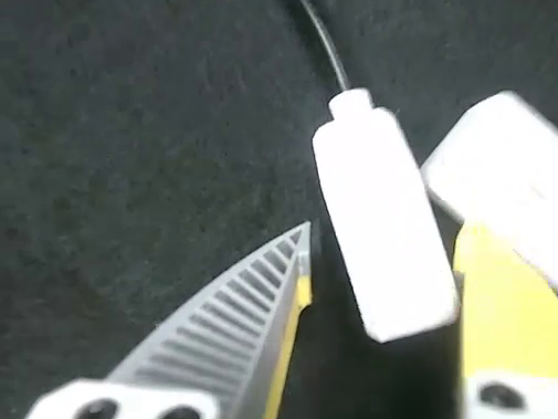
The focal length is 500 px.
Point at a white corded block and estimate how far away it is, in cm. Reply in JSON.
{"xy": [383, 224], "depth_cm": 10.4}
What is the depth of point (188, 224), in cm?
12.1
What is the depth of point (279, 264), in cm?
11.0
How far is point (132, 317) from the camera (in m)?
0.120
